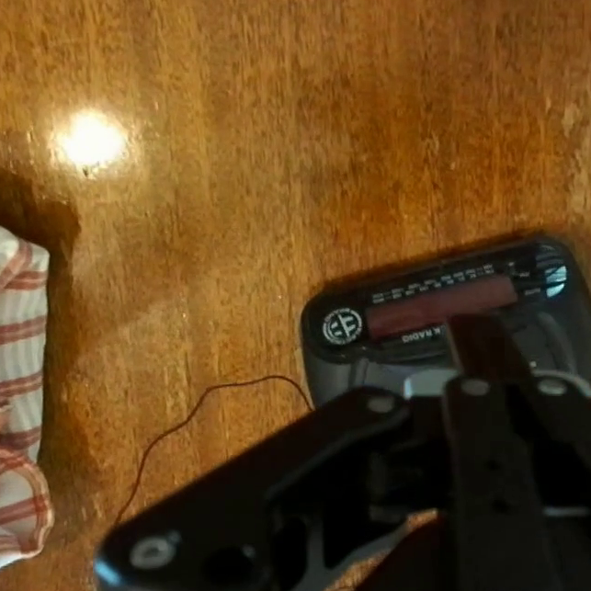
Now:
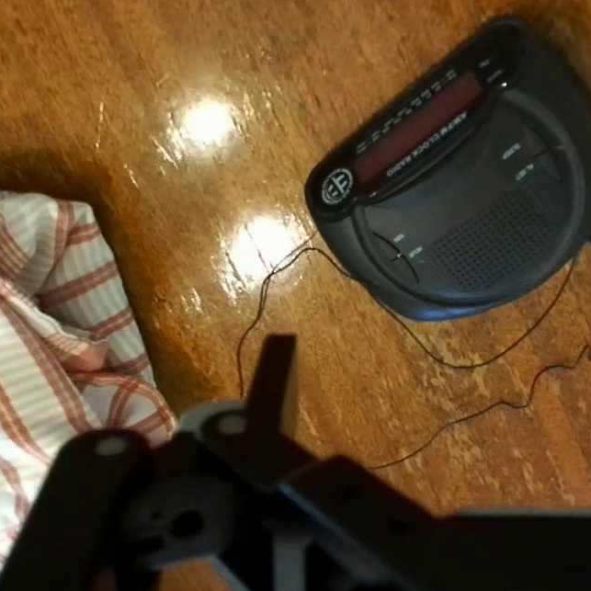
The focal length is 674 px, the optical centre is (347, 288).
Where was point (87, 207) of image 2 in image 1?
[46, 254]
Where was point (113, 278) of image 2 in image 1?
[38, 336]
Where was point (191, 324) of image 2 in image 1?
[105, 408]
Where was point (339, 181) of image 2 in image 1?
[346, 322]
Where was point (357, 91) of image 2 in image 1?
[378, 238]
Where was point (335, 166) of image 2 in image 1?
[344, 305]
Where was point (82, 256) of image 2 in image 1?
[15, 304]
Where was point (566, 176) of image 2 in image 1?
hidden
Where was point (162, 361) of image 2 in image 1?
[53, 438]
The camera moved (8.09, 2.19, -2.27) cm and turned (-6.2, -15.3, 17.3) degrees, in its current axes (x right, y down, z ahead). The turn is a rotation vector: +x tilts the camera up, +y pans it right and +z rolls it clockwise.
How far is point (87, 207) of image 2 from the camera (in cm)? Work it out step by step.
Same point in image 1: (46, 254)
Lens distortion: small
Corrected for the turn = (46, 254) rotated by (6.2, 15.3, -17.3) degrees = (233, 245)
Disparity in x = 233 - 87 = 146 px
Pixels from centre = 233 - 347 = -114 px
Depth = (focal length · move right - pixels from centre · move ahead) / disparity = (674 · 8.09 - (-114) · (-2.27)) / 146 = (5452.66 - 258.78) / 146 = 5193.88 / 146 = 35.6 cm
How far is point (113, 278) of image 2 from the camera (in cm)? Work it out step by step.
Same point in image 1: (38, 336)
Lens distortion: small
Corrected for the turn = (38, 336) rotated by (6.2, 15.3, -17.3) degrees = (250, 319)
Disparity in x = 250 - 113 = 137 px
Pixels from centre = 250 - 347 = -97 px
Depth = (focal length · move right - pixels from centre · move ahead) / disparity = (674 · 8.09 - (-97) · (-2.27)) / 137 = (5452.66 - 220.19) / 137 = 5232.47 / 137 = 38.2 cm
